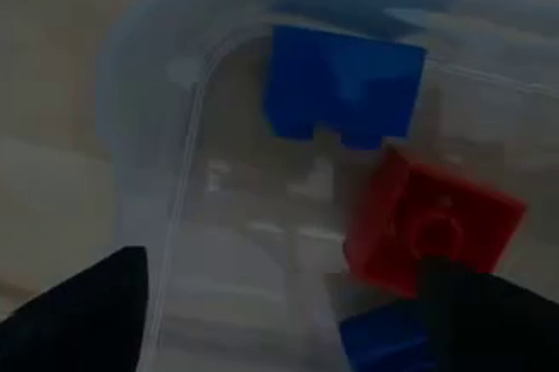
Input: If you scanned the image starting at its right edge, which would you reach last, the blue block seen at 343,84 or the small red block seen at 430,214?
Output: the blue block
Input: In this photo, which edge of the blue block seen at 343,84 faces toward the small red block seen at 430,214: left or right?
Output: right
